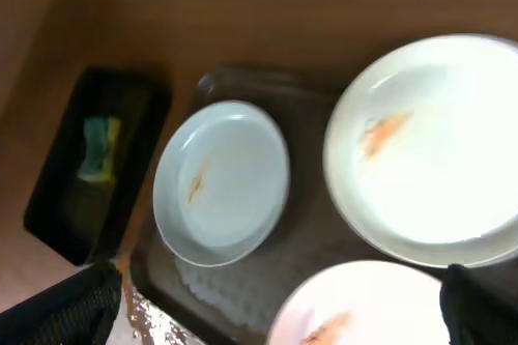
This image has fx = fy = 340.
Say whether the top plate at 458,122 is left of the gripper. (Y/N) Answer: N.
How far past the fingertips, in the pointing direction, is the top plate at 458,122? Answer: Approximately 0.205 m.
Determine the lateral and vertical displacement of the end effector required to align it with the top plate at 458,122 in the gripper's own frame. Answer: 0.154 m right, 0.022 m down.
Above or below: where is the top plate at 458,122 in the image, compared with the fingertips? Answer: Above.
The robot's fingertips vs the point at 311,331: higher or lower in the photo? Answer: Higher.
